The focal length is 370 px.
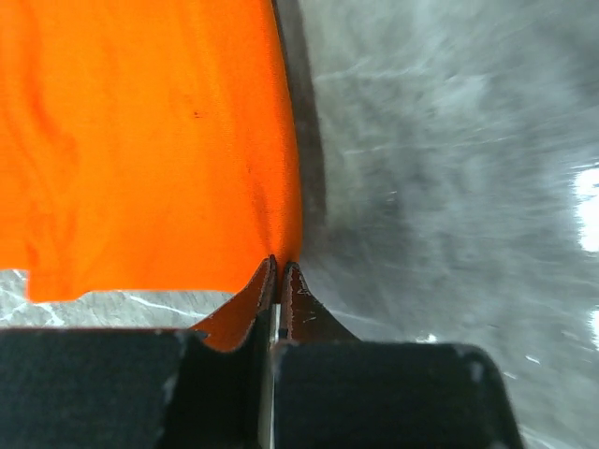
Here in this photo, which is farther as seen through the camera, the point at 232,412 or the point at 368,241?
the point at 368,241

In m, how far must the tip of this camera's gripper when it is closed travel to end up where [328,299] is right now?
0.032

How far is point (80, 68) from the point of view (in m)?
0.192

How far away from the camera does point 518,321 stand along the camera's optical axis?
0.452 ft

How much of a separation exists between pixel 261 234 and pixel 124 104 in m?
0.100

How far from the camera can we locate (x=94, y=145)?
7.90 inches

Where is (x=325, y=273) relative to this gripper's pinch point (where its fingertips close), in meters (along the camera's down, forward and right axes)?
(0.004, 0.019, 0.018)

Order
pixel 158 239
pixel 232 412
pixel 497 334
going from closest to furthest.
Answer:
pixel 232 412
pixel 497 334
pixel 158 239

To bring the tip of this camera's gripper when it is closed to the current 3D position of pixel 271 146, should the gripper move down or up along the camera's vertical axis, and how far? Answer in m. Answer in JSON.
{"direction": "up", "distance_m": 0.053}

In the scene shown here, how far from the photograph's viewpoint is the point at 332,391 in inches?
1.22

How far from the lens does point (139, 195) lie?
0.196 meters

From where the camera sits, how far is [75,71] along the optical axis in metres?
0.194

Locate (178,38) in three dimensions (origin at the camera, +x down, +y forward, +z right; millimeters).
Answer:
(-86, 167, -55)

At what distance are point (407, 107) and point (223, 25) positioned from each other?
86 millimetres

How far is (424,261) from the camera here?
149 mm

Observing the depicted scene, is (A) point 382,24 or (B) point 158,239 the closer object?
(A) point 382,24

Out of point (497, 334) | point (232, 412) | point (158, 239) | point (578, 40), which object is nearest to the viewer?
point (232, 412)

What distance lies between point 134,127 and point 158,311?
0.346ft

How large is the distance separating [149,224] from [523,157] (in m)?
0.176

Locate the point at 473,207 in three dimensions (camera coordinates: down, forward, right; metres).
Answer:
(-0.008, 0.139, 0.067)

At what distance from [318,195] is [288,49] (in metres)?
0.066

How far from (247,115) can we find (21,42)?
0.147 metres

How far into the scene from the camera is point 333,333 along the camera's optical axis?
0.078 m

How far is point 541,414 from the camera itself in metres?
0.140

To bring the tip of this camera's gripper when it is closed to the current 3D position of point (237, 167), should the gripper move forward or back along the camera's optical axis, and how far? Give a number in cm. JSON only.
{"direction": "forward", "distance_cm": 1.9}

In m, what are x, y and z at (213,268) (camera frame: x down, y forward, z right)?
(0.021, 0.187, -0.043)
